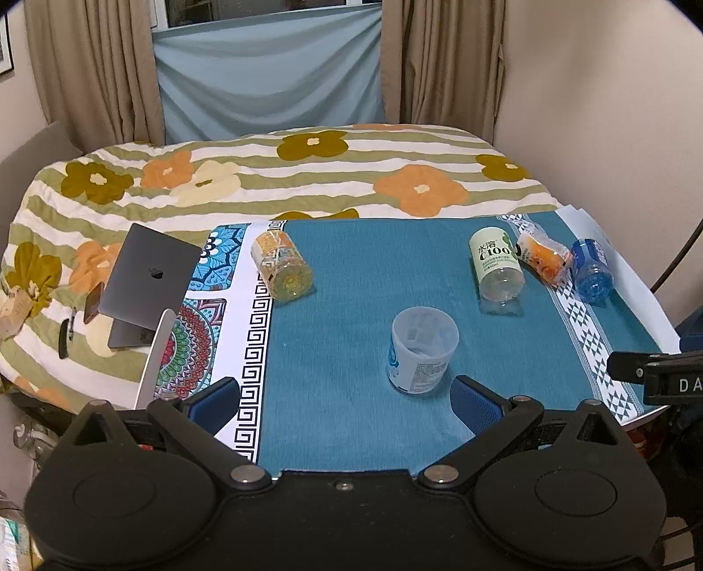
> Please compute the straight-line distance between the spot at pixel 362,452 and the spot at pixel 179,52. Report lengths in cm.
It comes to 171.6 cm.
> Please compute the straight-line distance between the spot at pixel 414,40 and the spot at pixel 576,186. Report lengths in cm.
It comes to 92.4 cm.
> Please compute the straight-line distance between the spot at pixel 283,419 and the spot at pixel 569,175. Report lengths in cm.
It comes to 122.0 cm.
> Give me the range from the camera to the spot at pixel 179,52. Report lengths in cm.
104.0 cm or so.
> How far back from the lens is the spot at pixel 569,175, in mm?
Close to 921 mm.
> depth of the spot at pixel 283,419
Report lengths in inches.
Roughly 12.2 in from the viewpoint.
